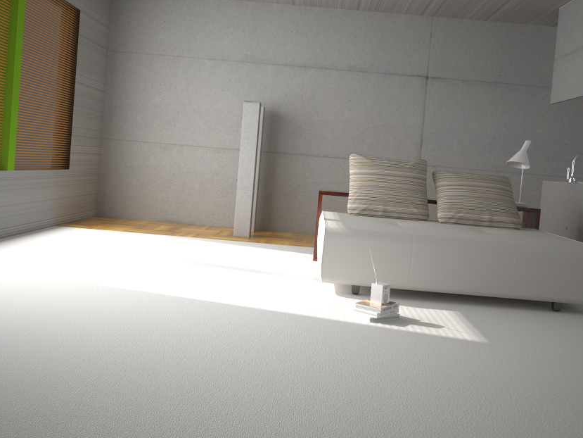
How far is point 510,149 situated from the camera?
8508mm

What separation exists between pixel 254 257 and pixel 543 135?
15.4 feet

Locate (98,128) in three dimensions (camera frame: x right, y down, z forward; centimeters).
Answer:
(-264, -124, 852)

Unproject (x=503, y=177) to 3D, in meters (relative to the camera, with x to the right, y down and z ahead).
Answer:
(2.14, -0.42, 6.19)

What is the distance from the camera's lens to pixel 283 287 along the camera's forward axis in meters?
4.88

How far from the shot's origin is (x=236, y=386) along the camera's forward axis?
2709 mm

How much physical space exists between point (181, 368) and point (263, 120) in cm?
580

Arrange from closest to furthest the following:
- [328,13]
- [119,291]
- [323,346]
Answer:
[323,346]
[119,291]
[328,13]

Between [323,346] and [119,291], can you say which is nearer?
[323,346]

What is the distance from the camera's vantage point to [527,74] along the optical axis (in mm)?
8415

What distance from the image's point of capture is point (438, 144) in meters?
8.54

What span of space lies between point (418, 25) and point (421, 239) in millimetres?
4724

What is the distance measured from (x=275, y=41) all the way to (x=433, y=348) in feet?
19.7

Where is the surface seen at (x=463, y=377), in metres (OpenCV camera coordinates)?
(0.84, 0.77, 3.05)

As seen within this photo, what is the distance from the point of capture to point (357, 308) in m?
4.08

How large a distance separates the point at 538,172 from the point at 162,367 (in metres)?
7.05

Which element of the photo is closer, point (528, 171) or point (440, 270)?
point (440, 270)

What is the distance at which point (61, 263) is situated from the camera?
5144 mm

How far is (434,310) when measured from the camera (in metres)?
4.50

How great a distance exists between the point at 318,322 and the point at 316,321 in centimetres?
2

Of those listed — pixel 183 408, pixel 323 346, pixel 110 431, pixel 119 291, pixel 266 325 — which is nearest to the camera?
pixel 110 431

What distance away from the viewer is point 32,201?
6.77 meters

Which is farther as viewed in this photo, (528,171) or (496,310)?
(528,171)
